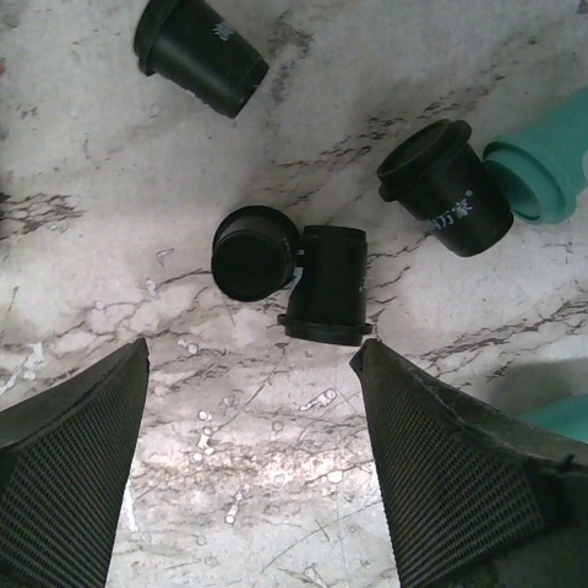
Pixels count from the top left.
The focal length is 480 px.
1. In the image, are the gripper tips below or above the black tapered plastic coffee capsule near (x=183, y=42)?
below
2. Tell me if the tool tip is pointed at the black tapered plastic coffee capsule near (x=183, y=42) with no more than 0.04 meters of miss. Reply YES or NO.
NO
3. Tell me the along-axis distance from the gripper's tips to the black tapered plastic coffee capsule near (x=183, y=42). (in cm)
approximately 8.9 centimeters
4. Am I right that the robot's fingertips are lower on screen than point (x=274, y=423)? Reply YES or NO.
NO
